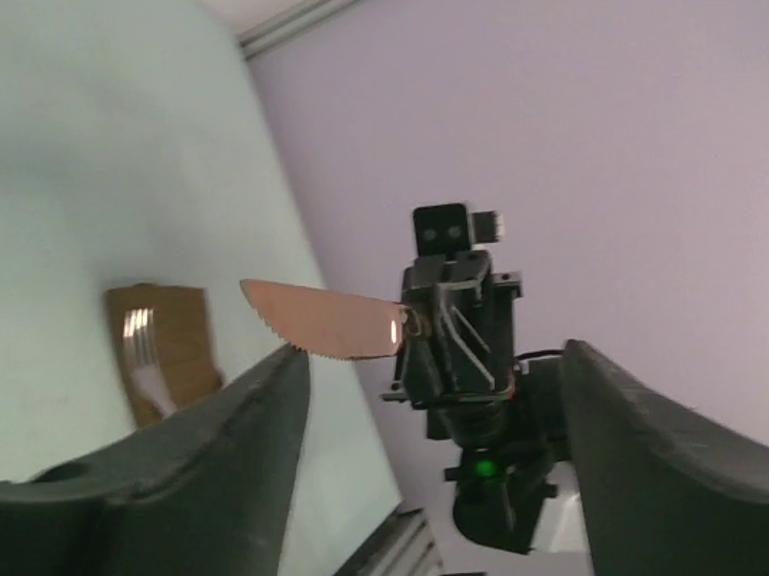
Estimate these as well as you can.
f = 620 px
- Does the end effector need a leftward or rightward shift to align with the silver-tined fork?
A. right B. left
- B
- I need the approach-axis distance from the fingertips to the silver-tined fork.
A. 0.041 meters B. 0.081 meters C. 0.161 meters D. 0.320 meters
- C
